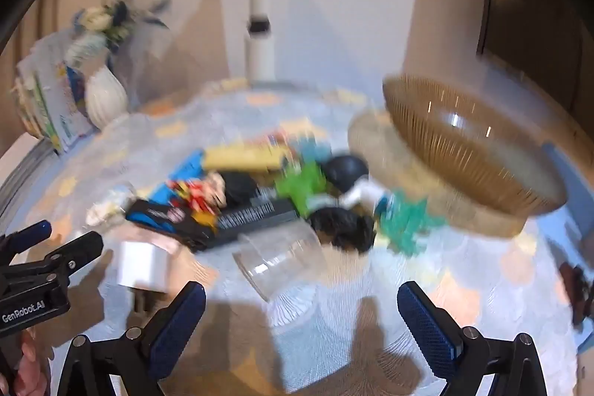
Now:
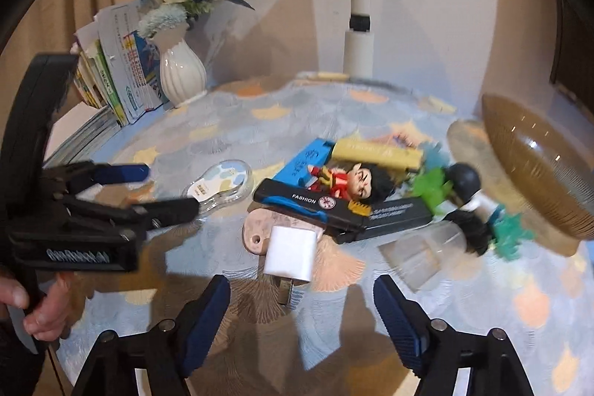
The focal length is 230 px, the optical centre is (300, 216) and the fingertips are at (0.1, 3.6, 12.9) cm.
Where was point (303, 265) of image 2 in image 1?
[147, 277]
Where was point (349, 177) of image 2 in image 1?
[204, 187]
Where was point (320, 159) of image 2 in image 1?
[195, 171]
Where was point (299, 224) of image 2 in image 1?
[158, 238]
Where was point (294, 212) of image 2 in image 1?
[151, 227]
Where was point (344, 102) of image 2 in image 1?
[238, 109]
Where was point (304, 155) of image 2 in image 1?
[180, 169]
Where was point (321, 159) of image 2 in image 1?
[196, 171]
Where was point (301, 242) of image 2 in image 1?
[145, 255]
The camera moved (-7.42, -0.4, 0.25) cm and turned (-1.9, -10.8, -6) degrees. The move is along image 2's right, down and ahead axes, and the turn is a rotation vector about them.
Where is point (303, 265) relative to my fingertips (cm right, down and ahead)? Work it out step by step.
In image 1: (147, 277)
Lens distortion: too large to triangulate
Depth ~ 12.1 cm
Right of the camera = (x - centre x) * depth / focal length = (303 - 300) * 12.1 / 230 = 0.2 cm
Down from the camera = (y - centre y) * depth / focal length = (265 - 216) * 12.1 / 230 = 2.6 cm
From the fingertips = (right, down, depth) - fingertips = (0.2, 2.6, 12.1) - (0.1, 3.6, 12.9) = (0.1, -1.0, -0.8) cm
Between the fingers? maybe
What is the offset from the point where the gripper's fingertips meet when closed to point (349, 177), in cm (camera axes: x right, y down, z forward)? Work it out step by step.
In image 1: (204, 187)
Lens distortion: too large to triangulate
Depth ~ 16.5 cm
Right of the camera ~ 3.7 cm
Down from the camera ~ -2.9 cm
From the fingertips = (right, down, depth) - fingertips = (3.7, -2.9, 16.5) - (0.1, 3.6, 12.9) = (3.6, -6.5, 3.6) cm
Between the fingers? no
